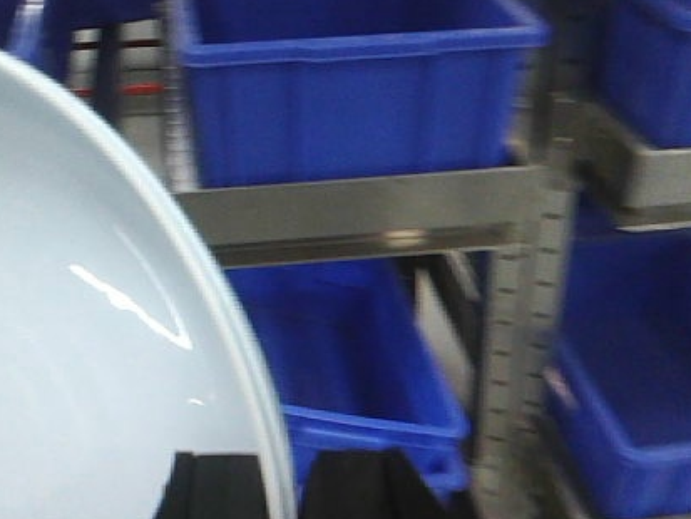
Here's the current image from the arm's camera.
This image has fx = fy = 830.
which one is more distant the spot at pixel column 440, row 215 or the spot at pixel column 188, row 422 The spot at pixel column 440, row 215
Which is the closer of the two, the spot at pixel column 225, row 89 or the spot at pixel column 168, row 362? The spot at pixel column 168, row 362
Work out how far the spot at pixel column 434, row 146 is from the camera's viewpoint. 862 millimetres
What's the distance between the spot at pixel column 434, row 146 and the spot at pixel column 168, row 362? 740 millimetres
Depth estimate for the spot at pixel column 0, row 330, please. 154 millimetres
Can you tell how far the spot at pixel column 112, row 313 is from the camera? 149 millimetres
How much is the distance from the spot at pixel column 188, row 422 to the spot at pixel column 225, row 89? 726 millimetres
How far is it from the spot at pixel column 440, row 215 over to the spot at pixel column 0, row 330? 797 millimetres
